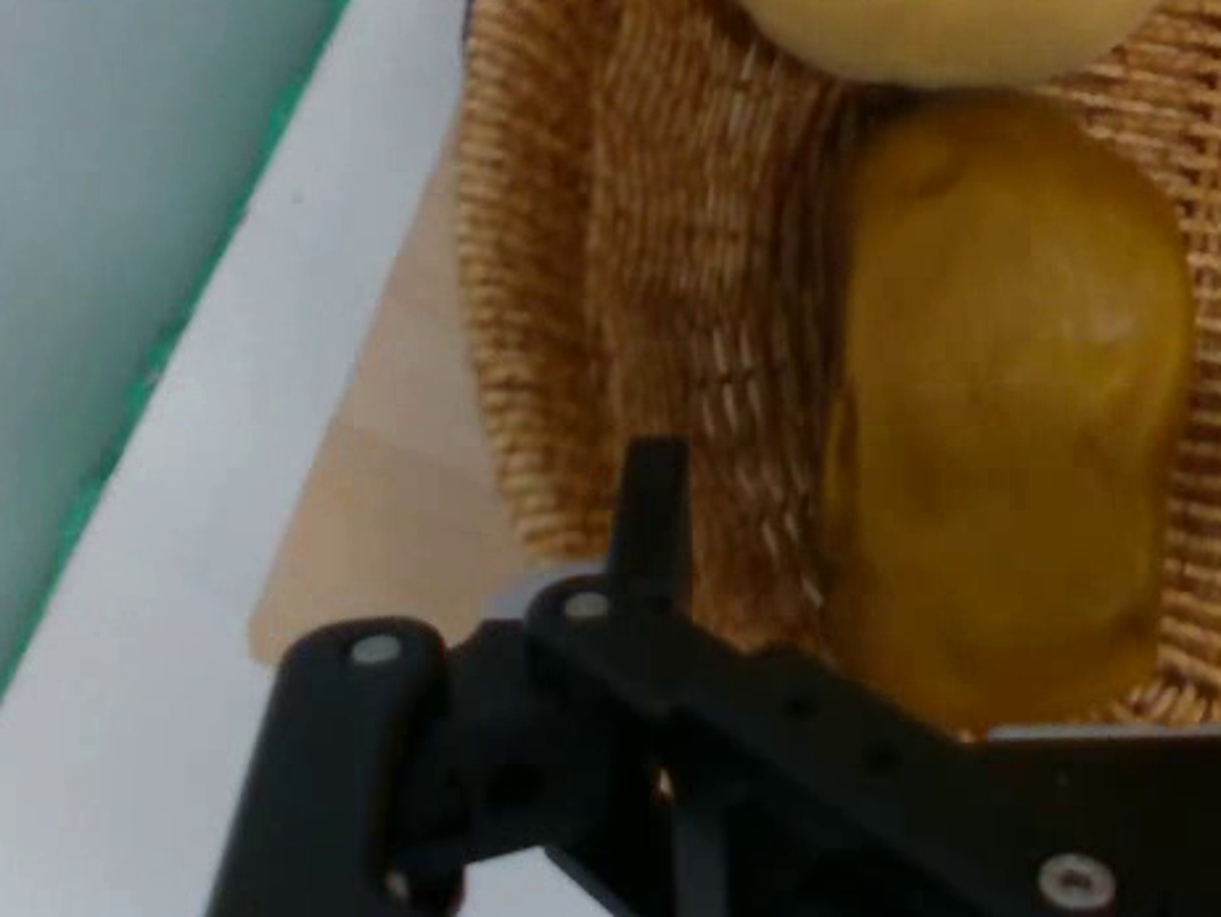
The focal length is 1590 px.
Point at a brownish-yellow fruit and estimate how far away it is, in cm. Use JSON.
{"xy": [1021, 305], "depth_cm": 21.4}
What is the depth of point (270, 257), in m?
0.31
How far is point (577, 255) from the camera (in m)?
0.23
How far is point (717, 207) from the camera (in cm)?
25.9
